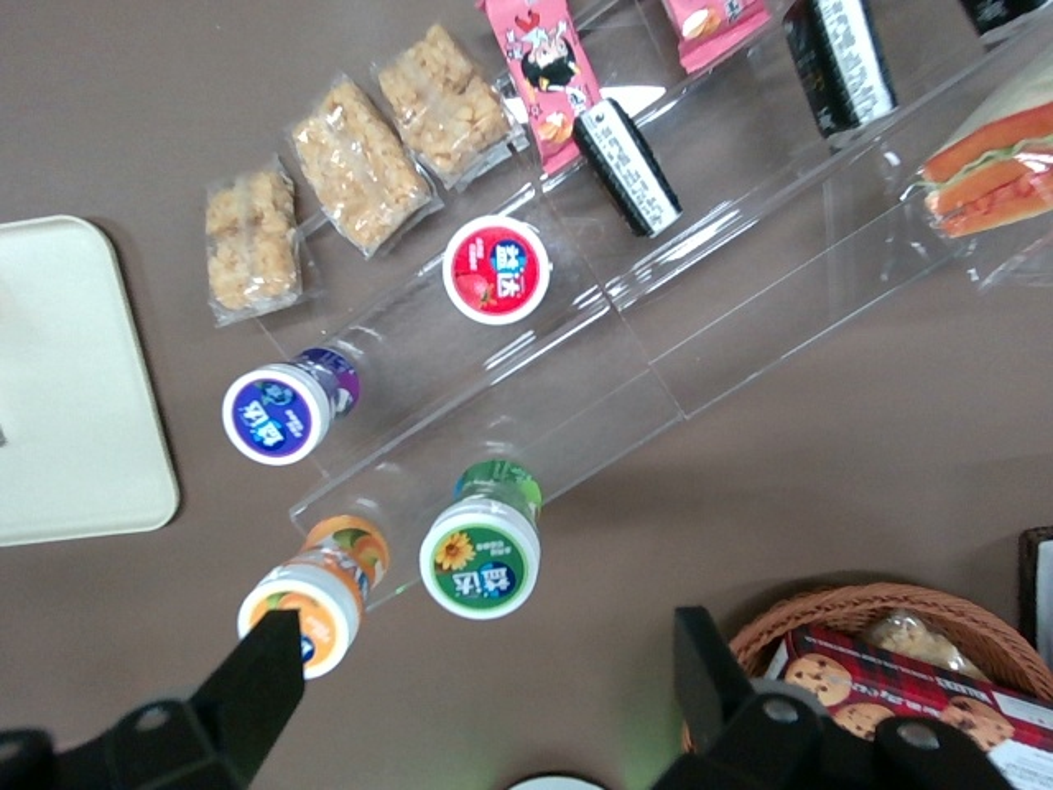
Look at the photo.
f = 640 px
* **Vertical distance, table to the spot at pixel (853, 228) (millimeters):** 0
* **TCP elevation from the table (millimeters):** 357
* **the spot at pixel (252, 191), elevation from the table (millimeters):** 32
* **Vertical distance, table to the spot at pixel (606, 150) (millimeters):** 144
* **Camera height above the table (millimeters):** 496
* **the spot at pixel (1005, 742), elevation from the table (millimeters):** 99
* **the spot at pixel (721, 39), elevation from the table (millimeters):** 53
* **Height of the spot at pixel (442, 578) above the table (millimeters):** 231
